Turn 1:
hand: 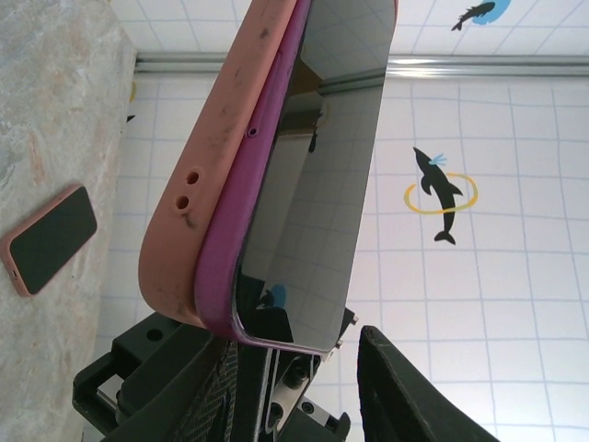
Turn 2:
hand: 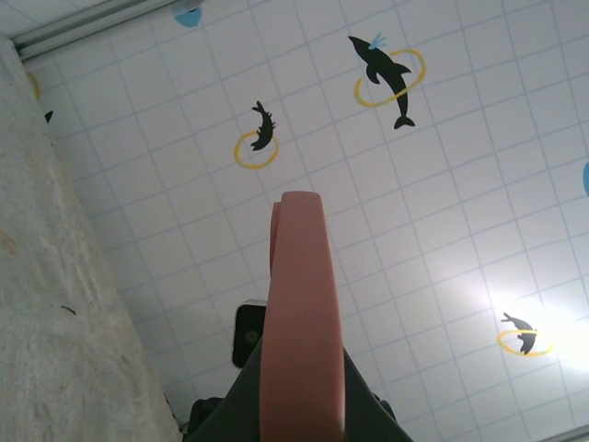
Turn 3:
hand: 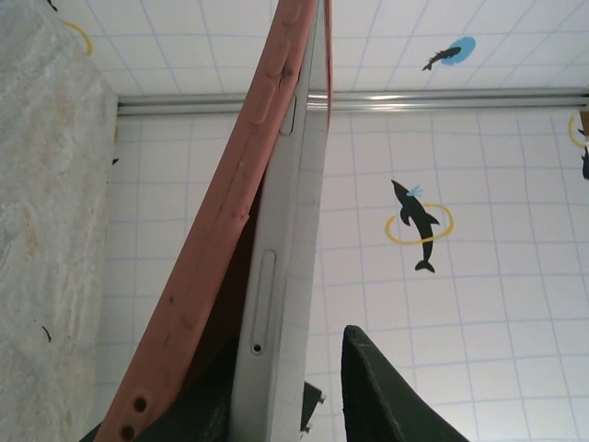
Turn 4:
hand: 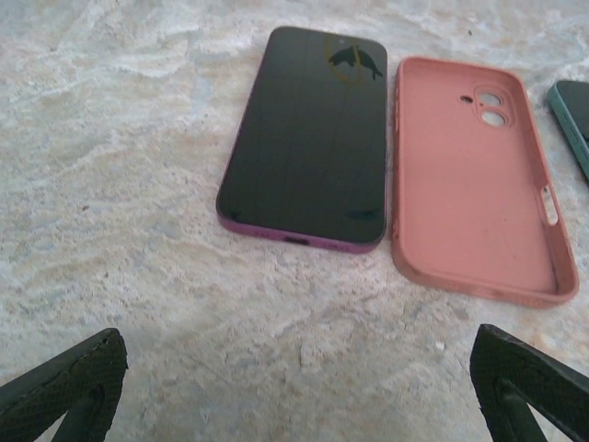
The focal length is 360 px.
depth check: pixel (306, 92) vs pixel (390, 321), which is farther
pixel (306, 92)
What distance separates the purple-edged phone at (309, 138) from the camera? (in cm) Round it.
approximately 17 cm
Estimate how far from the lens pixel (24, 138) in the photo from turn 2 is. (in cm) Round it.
approximately 50 cm
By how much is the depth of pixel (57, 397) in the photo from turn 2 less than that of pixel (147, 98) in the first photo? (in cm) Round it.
30 cm
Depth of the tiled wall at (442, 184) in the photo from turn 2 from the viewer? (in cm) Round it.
approximately 66 cm
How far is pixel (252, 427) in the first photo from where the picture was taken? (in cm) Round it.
approximately 10 cm
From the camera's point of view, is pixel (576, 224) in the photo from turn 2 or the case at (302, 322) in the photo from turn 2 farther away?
pixel (576, 224) in the photo from turn 2
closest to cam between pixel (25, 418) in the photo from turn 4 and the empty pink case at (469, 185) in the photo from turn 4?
pixel (25, 418) in the photo from turn 4
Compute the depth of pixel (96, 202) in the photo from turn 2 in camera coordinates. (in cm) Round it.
approximately 65 cm
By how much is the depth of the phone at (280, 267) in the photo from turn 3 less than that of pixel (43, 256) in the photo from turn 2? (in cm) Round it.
38 cm
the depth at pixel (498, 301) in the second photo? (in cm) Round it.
approximately 69 cm
